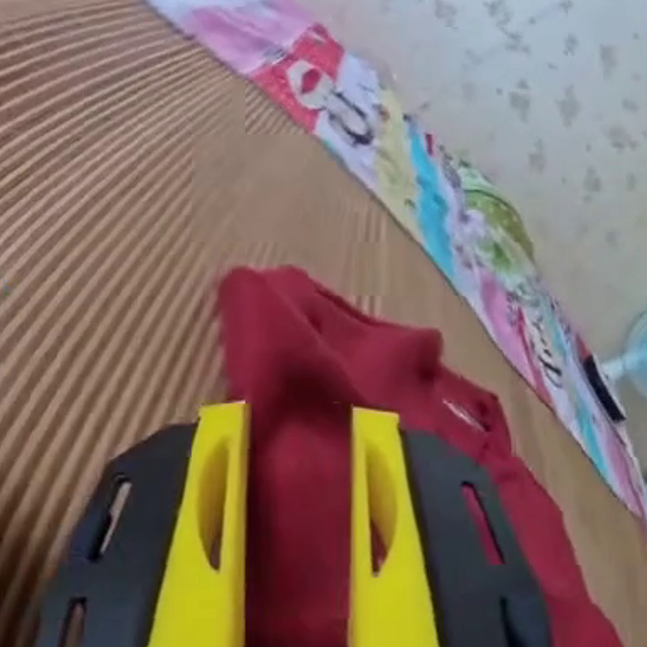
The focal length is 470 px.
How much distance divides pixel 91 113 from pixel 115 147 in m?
0.038

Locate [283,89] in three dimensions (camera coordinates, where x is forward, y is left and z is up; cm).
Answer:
(67.2, 5.6, 34.9)

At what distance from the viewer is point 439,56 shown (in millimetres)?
1268

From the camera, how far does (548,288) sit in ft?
5.514

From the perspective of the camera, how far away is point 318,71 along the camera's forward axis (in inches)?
34.75

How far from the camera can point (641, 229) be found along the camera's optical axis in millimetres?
1489

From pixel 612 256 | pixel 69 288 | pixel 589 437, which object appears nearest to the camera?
pixel 69 288

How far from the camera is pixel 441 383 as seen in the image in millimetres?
464

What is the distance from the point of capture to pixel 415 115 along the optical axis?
1383 millimetres

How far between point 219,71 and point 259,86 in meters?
0.078

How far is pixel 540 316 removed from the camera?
4.130ft

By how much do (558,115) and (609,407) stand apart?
990 millimetres

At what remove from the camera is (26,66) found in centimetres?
29.9

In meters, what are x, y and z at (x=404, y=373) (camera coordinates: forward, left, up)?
(0.399, -0.068, -0.042)

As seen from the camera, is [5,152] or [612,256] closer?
[5,152]

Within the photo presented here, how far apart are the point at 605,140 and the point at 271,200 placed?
4.543ft

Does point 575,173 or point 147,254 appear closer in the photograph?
point 147,254

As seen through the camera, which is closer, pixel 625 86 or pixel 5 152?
pixel 5 152

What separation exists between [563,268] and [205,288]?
164.0 cm

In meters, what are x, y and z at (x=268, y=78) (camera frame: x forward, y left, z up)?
(0.653, 0.077, 0.360)

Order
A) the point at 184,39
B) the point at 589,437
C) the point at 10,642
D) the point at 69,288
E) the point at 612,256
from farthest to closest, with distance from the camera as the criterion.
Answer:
the point at 612,256, the point at 589,437, the point at 184,39, the point at 69,288, the point at 10,642

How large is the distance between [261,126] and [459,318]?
378mm

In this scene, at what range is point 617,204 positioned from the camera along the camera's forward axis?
145.4 cm
